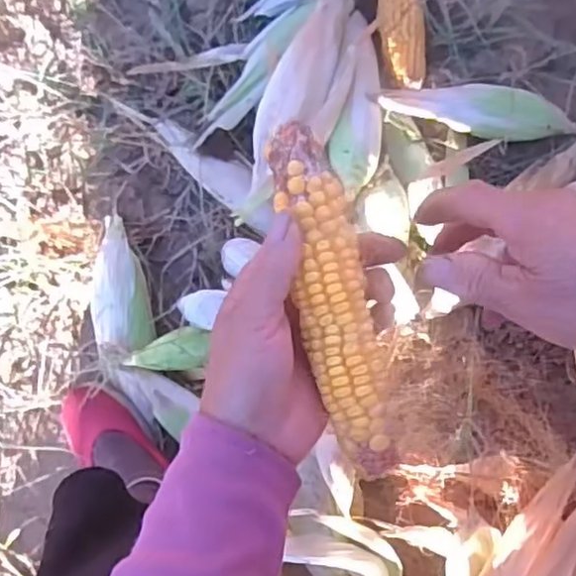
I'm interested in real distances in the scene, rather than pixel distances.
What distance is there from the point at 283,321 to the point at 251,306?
1.8 cm

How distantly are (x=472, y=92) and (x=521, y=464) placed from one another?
417mm

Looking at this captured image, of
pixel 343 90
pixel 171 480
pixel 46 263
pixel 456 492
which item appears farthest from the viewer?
pixel 46 263

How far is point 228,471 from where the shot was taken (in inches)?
11.83

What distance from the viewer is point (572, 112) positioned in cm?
79.4

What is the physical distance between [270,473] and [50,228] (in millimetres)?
557

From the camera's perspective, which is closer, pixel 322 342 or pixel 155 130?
pixel 322 342

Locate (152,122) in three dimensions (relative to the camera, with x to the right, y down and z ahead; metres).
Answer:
(-0.152, -0.183, 0.788)

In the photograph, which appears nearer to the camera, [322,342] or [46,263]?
[322,342]

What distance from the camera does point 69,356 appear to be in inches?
33.74

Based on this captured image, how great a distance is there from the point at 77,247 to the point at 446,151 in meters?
0.45

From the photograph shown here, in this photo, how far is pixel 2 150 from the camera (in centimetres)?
85.8

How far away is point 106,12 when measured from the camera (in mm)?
855

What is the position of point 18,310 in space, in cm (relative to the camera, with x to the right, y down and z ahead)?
(-34.3, 3.5, 85.9)

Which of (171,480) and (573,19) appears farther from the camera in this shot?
(573,19)

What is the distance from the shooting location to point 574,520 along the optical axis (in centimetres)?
58.1

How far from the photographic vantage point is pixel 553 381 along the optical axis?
0.69 metres

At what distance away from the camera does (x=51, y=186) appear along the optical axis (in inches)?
33.27

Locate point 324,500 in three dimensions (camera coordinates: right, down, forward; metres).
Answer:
(0.046, 0.267, 0.774)

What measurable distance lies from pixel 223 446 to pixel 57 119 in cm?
64.8

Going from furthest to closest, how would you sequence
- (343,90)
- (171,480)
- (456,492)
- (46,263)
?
(46,263), (343,90), (456,492), (171,480)

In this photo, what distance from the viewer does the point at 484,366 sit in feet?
2.31

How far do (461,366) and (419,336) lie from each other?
0.193ft
